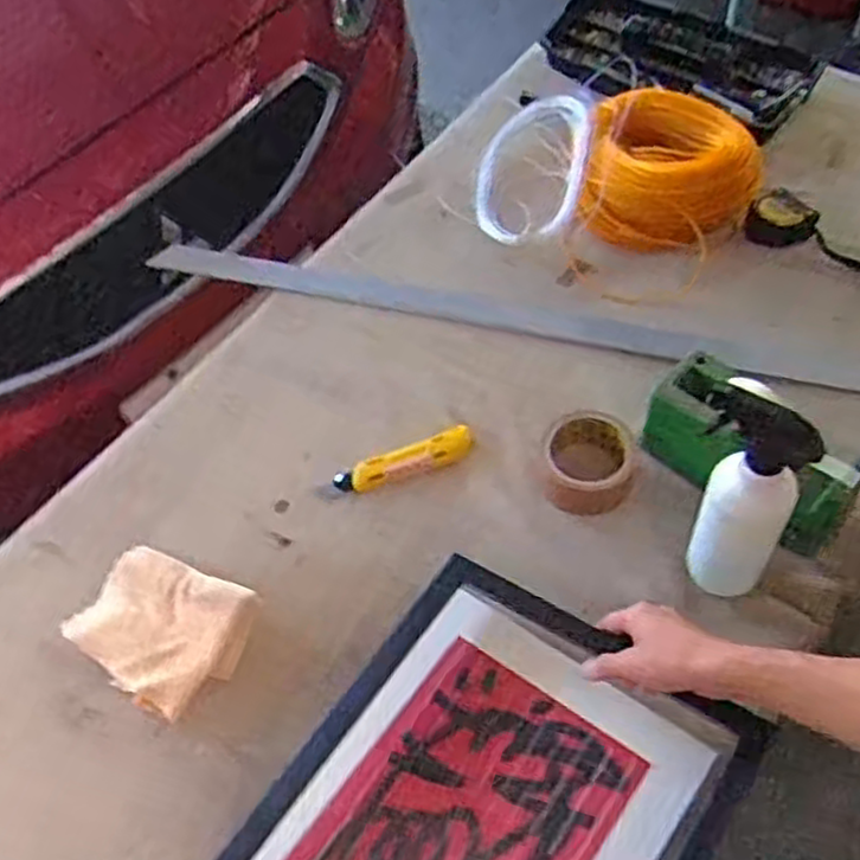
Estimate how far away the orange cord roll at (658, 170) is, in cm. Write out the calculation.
Edges: (584, 170), (762, 170)
True span parallel to the image plane ≈ 20.9 cm
Span in pixels = 762 − 584 = 178 px
Focal length ≈ 860 px
Depth = focal length × true span / span in pixels = 860 × 20.9 / 178 = 101.0 cm
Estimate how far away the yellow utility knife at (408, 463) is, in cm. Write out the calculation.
Edges: (324, 491), (473, 434)
True span parallel to the image plane ≈ 16.3 cm
Span in pixels = √((473 − 324)² + (491 − 434)²) = 160 px
Depth = focal length × true span / span in pixels = 860 × 16.3 / 160 = 87.6 cm
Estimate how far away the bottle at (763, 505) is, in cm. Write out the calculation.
Edges: (787, 406), (696, 587)
True span parallel to the image plane ≈ 16.5 cm
Span in pixels = √((787 − 696)² + (587 − 406)²) = 203 px
Depth = focal length × true span / span in pixels = 860 × 16.5 / 203 = 69.9 cm
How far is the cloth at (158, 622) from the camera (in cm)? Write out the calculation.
Edges: (240, 585), (136, 705)
True span parallel to the image plane ≈ 14.6 cm
Span in pixels = √((240 − 136)² + (705 − 585)²) = 159 px
Depth = focal length × true span / span in pixels = 860 × 14.6 / 159 = 79.0 cm
